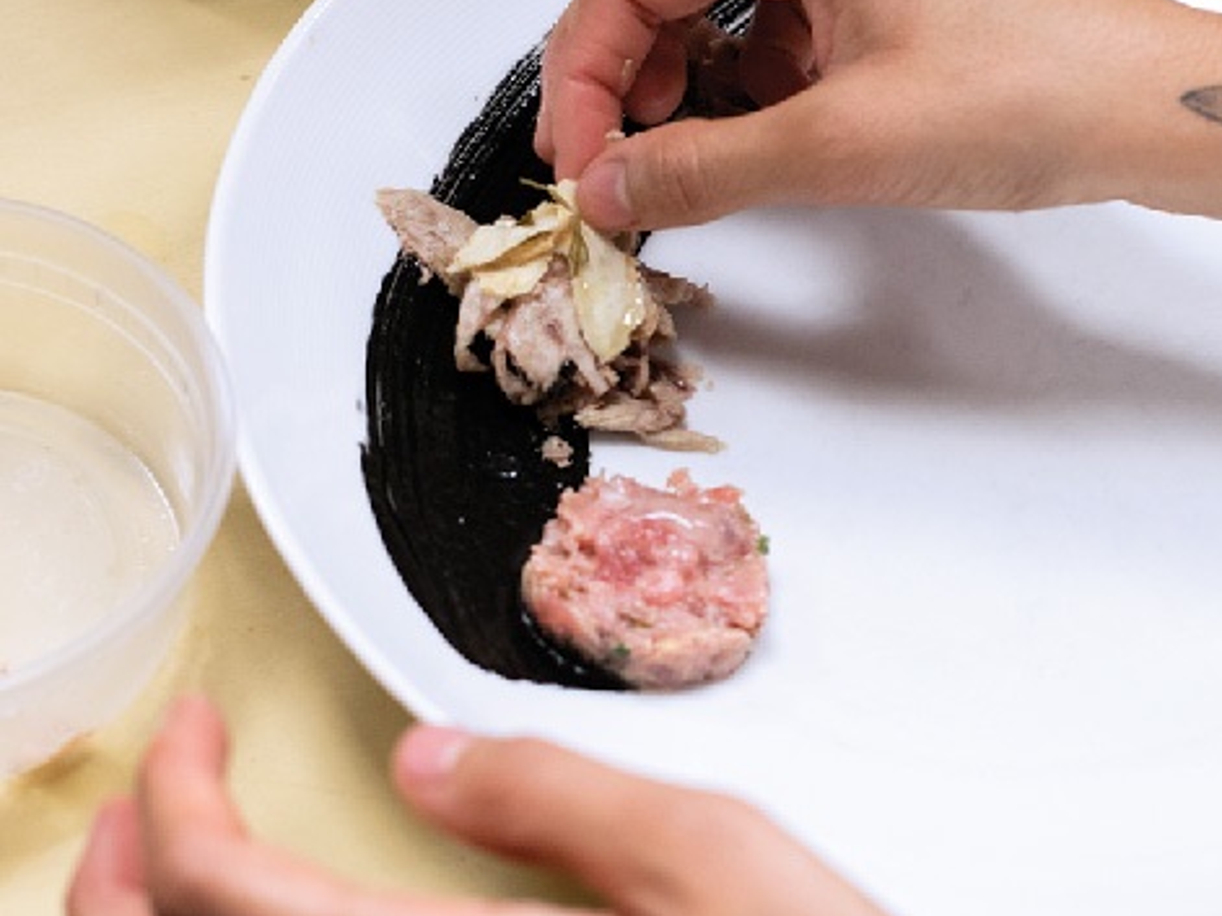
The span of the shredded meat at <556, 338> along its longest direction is 8.6 cm.
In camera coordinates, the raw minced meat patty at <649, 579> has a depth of 63.1 cm.
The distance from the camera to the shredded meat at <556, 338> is 66.0 cm.
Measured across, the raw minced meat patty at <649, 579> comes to 4.7 cm.
